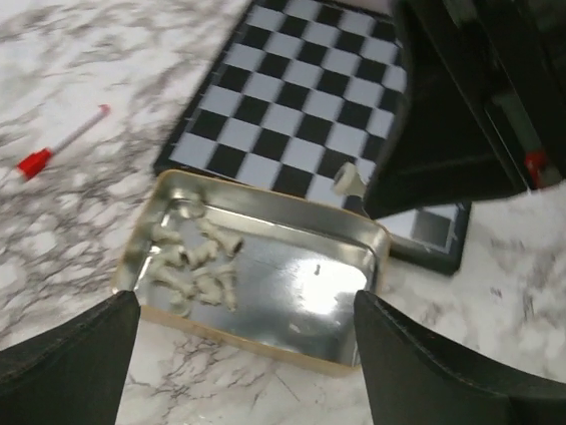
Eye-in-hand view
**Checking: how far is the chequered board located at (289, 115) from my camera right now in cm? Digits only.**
42.0

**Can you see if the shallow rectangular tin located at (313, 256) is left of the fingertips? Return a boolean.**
False

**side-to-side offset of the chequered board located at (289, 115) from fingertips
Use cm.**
3.2 to the right

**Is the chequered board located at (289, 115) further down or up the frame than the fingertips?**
Up

